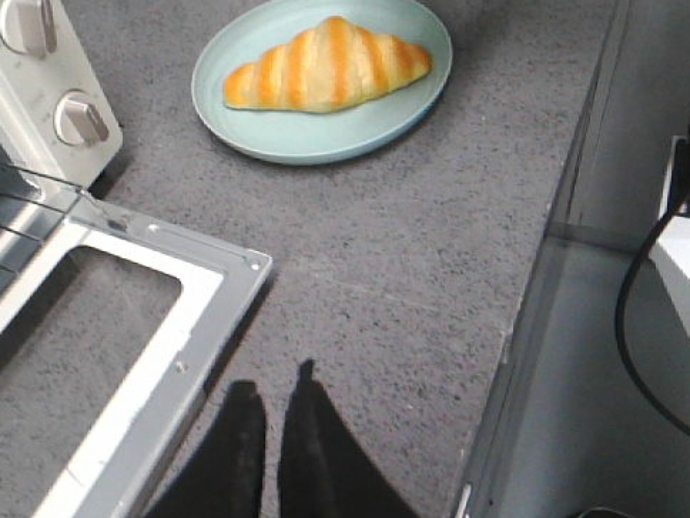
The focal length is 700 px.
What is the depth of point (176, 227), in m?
0.44
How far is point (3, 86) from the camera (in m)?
0.40
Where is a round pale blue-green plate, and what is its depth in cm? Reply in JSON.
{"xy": [247, 119], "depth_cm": 54.2}
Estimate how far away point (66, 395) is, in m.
0.42
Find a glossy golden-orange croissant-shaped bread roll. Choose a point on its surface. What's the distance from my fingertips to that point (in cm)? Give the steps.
Where the fingertips would meet: at (272, 432), depth ≈ 11.6 cm
Glossy golden-orange croissant-shaped bread roll: at (330, 66), depth ≈ 50.6 cm
Forward = object depth - fingertip depth = 50.6 - 11.6 = 39.0 cm
Right of the fingertips ≈ 4.0 cm
Down from the fingertips ≈ -15.3 cm
Straight-line distance = √(forward² + right² + down²) = √(39.0² + 4.0² + (-15.3)²) = 42.1 cm
